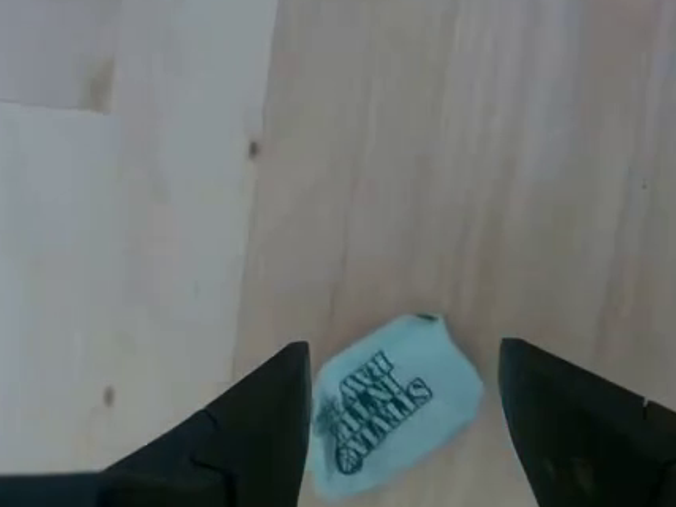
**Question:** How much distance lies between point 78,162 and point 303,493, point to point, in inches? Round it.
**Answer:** 5 in

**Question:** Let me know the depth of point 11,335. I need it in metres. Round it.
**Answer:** 0.16 m

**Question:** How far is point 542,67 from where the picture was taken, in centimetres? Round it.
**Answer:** 13 cm

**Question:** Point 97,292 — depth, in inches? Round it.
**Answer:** 6 in

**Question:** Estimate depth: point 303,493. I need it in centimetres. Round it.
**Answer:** 14 cm

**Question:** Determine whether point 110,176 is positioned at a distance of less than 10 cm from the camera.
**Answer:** no

